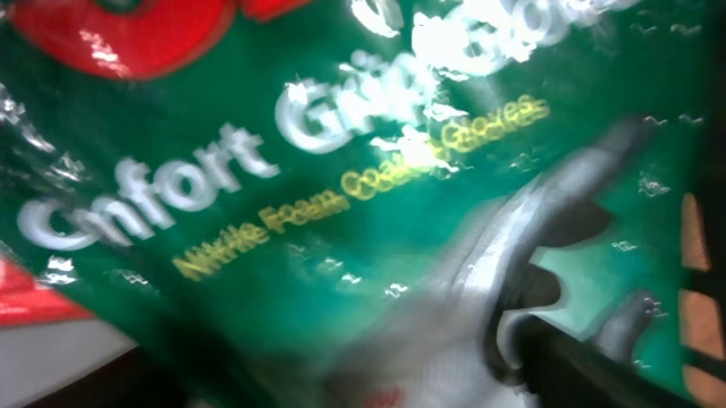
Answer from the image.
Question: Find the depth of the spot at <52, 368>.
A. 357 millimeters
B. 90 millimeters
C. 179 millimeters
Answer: B

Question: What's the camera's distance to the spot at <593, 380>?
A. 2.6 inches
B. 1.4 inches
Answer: A

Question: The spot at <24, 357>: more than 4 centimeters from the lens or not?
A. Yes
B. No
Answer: A

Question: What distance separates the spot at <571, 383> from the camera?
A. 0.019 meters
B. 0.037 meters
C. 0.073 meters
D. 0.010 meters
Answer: C

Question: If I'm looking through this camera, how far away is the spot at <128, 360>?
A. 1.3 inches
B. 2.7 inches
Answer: B

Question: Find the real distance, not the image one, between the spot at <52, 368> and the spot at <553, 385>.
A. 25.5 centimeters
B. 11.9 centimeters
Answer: B

